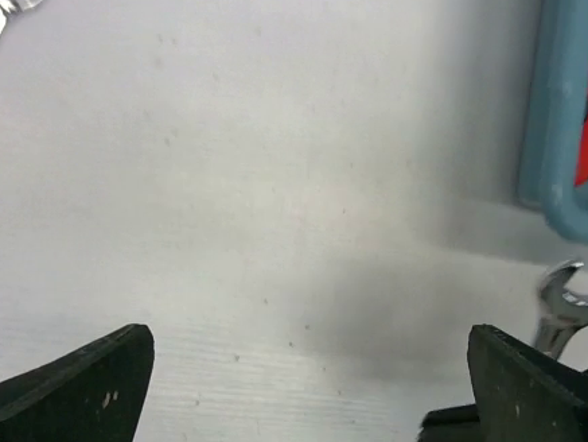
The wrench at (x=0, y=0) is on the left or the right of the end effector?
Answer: Left, no doubt.
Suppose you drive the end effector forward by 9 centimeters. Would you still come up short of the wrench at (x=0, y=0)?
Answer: yes
